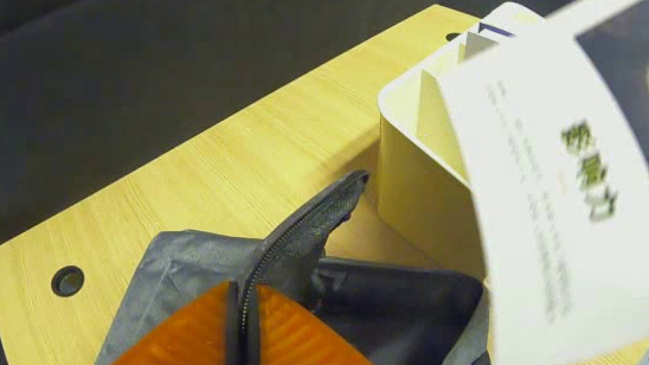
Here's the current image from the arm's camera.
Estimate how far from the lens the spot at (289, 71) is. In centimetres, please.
Around 64.6 centimetres
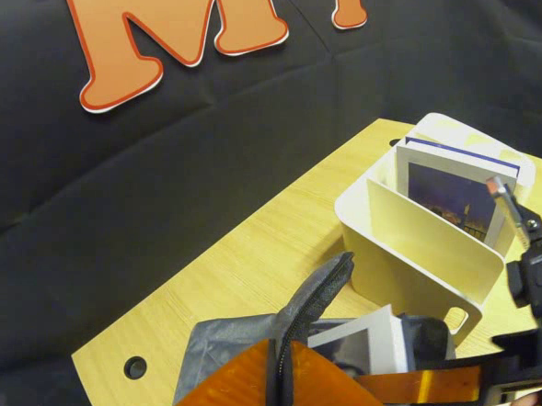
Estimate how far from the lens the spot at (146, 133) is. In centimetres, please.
Around 41.0 centimetres
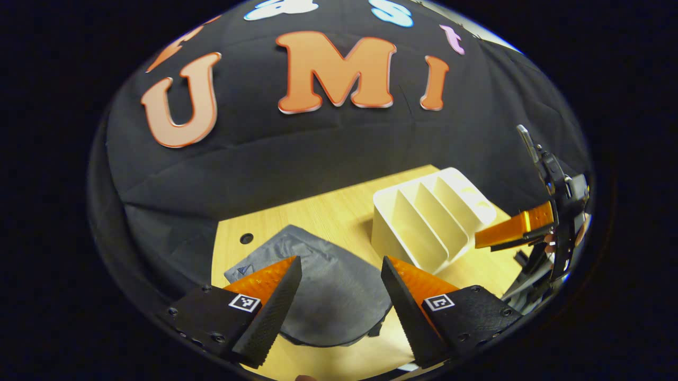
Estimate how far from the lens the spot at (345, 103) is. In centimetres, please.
Around 46.1 centimetres
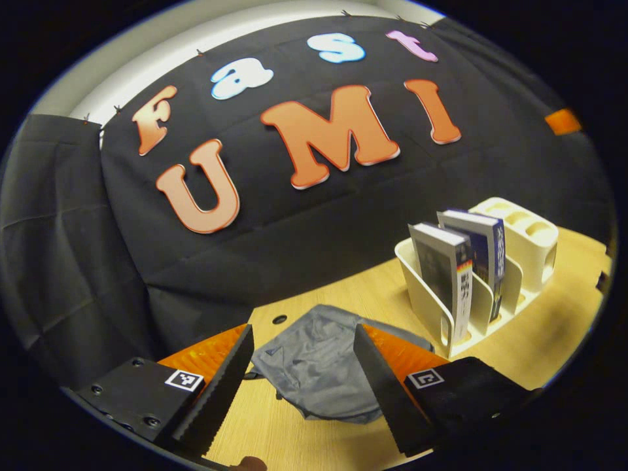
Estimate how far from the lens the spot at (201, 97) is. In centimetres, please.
Around 53.4 centimetres
